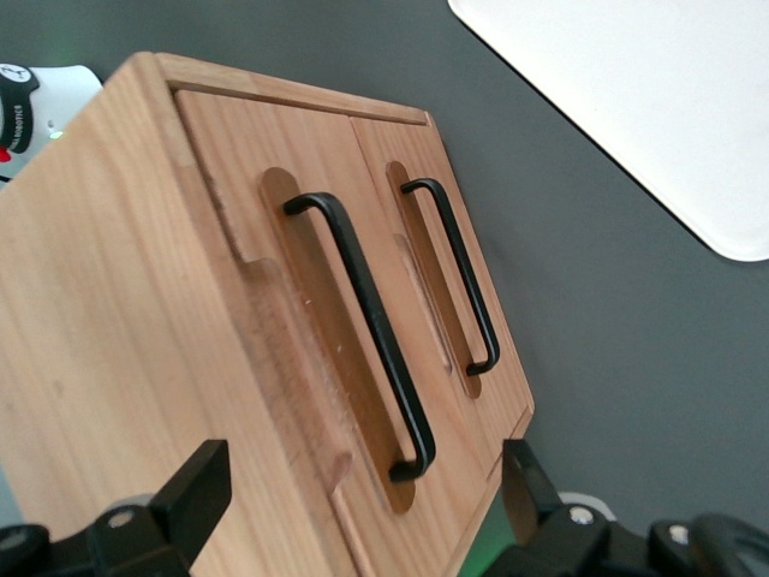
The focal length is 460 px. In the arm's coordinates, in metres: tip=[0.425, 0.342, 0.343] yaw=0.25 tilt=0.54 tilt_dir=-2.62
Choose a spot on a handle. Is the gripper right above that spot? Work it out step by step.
Handle: at (406, 469)
Where the gripper would land: (563, 255)
Gap right in the picture ≈ -0.028 m
Gap up in the picture ≈ -0.074 m
Picture right, in the arm's axes = (cos(yaw), sin(yaw)) = (cos(0.25), sin(0.25)) = (0.969, 0.247)
Picture up, in the arm's axes = (-sin(yaw), cos(yaw)) = (-0.247, 0.969)
Move = gap right · picture right + gap up · picture up = -0.028 · (0.969, 0.247) + (-0.074) · (-0.247, 0.969) = (-0.009, -0.079) m
New position = tip + move = (0.425, 0.342) + (-0.009, -0.079) = (0.416, 0.263) m
Length of the move = √((-0.009)² + (-0.079)²) = 0.080 m
Lined up (within 0.02 m)? 0.080 ≥ 0.02, so no
